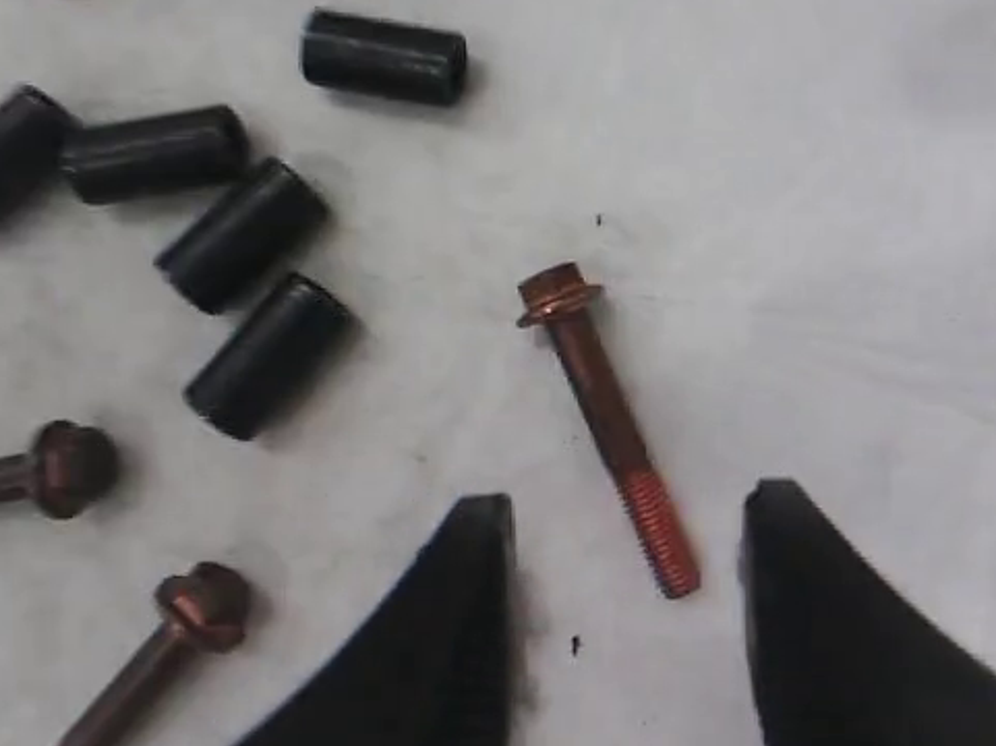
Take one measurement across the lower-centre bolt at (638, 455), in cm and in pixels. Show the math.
Actual span ~ 6.4 cm
Edges: (541, 271), (699, 568)
Span in the image = sqrt((699 - 541)**2 + (568 - 271)**2) = 336 px
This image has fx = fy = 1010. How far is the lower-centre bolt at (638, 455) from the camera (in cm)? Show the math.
Distance = focal length * actual span / span in the image = 1010 * 6.4 / 336 = 19.2 cm
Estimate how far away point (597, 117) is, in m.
0.207
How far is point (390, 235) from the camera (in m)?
0.204
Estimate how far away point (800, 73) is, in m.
0.208
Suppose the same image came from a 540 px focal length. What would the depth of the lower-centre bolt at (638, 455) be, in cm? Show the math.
Distance = focal length * actual span / span in the image = 540 * 6.4 / 336 = 10.3 cm
